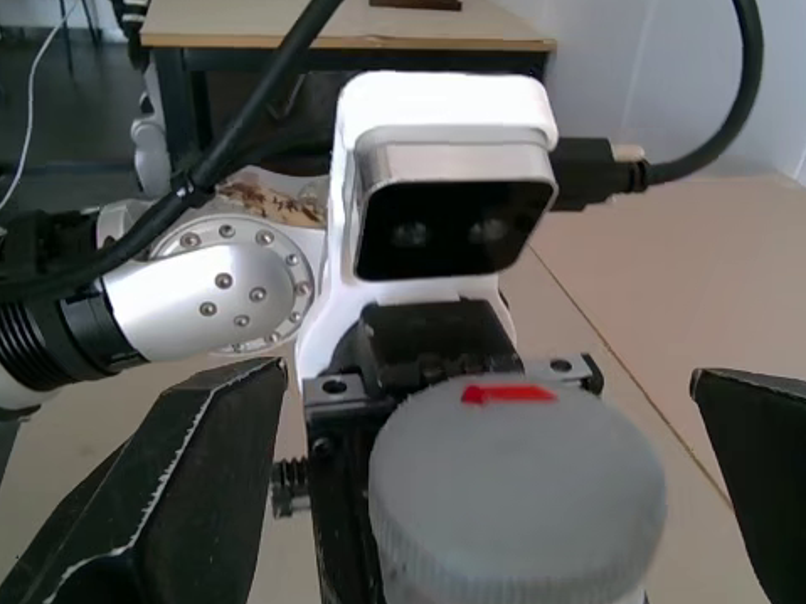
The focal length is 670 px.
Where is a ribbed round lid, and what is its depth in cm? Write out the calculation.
Pixel: (519, 493)
Edges: (371, 466), (659, 532)
Size in pixels = sqrt((659 - 371)**2 + (532 - 466)**2) = 295 px
Physical size ~ 4.3 cm
Depth = focal length * physical size / size in pixels = 670 * 4.3 / 295 = 9.8 cm
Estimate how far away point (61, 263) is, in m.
0.210
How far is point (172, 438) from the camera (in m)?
0.069
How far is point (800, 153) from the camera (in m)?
0.843
